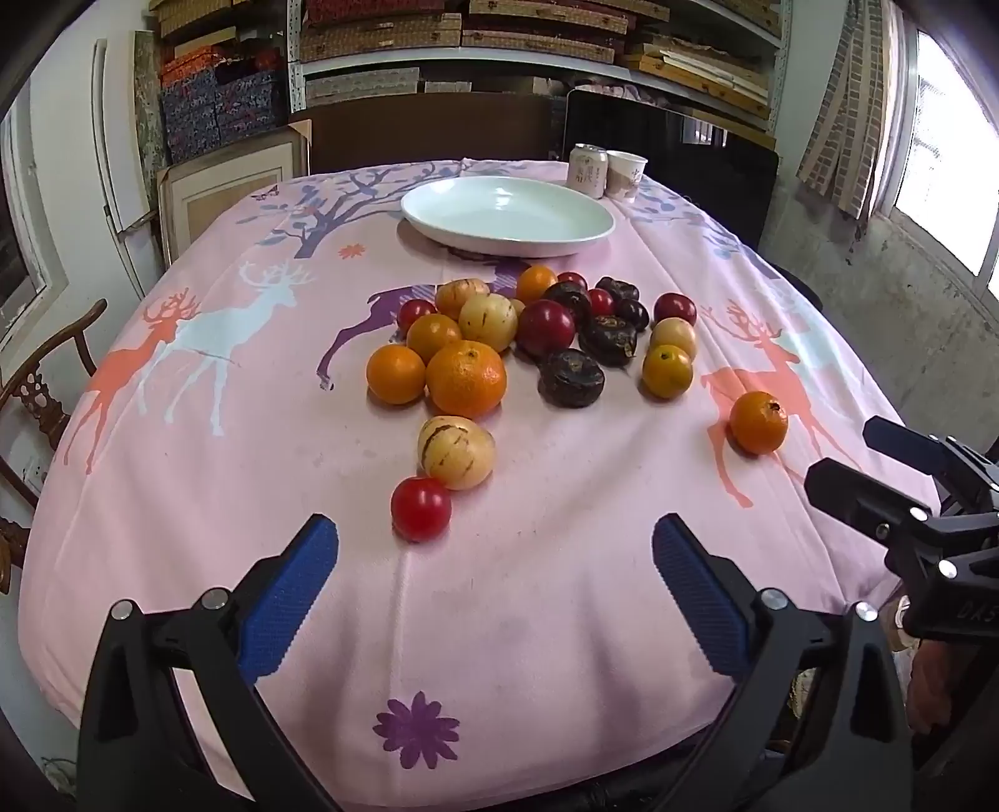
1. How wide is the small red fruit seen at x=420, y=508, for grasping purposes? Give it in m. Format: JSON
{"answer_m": 0.028}
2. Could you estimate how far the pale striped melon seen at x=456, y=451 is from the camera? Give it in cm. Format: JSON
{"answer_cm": 17.8}
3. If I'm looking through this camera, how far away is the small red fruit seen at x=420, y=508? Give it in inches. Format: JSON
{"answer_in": 6.6}
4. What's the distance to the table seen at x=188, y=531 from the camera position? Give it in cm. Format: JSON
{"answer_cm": 15.9}
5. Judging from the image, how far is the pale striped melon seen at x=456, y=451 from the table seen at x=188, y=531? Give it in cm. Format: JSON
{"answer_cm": 16.5}
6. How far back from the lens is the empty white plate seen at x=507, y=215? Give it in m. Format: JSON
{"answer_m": 0.452}
